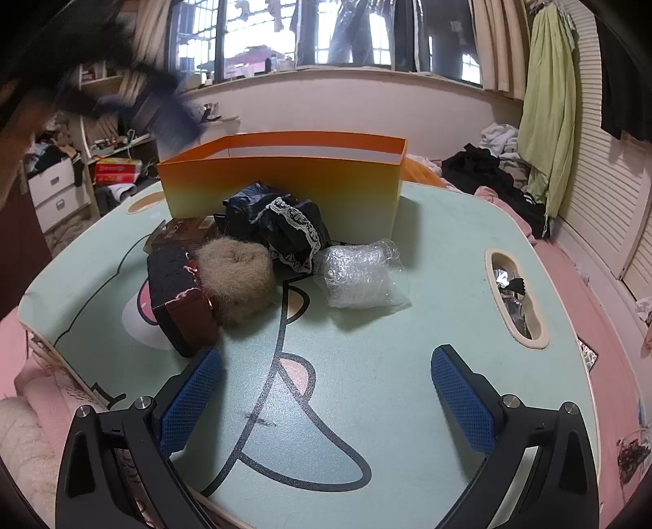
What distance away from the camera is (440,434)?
83mm

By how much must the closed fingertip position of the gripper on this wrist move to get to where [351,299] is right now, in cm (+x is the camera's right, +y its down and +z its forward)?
(1.2, -2.5, 0.1)

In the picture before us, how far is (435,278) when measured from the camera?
161 millimetres

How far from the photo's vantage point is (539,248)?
0.667m

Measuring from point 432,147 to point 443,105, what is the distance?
0.277m

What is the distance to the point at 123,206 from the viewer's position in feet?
0.993

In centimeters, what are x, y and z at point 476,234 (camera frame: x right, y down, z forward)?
(14.2, -4.0, 20.6)

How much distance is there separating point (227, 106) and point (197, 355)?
183.8 centimetres

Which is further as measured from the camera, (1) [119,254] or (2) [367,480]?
(1) [119,254]

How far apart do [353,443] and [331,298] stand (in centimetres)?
7.4

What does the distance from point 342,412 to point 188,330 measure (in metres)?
0.079

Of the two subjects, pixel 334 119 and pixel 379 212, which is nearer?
pixel 379 212

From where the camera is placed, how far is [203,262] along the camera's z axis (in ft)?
0.418

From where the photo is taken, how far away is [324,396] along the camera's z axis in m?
0.101

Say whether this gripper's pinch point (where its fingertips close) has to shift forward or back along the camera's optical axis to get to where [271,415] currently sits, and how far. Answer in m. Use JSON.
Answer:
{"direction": "back", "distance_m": 0.036}

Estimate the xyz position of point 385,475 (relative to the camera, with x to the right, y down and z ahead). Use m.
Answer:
(0.023, 0.076, 0.072)

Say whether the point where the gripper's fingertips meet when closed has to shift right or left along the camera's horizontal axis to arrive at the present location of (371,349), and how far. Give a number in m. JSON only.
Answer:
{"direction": "right", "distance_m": 0.022}

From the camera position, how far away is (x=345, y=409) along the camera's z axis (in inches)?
3.80

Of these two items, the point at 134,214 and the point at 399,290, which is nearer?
the point at 399,290

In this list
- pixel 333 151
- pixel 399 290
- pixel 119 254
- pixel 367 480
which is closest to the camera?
pixel 367 480

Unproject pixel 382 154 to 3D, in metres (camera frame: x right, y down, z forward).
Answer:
(0.061, -0.131, 0.241)

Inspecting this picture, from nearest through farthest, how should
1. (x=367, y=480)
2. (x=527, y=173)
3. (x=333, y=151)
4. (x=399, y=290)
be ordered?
(x=367, y=480)
(x=399, y=290)
(x=333, y=151)
(x=527, y=173)

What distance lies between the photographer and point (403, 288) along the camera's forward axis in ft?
0.506

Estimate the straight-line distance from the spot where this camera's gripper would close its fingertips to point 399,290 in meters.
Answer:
0.057

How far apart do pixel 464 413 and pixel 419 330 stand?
2.41 inches

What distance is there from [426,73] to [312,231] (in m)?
1.468

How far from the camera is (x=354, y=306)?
137 mm
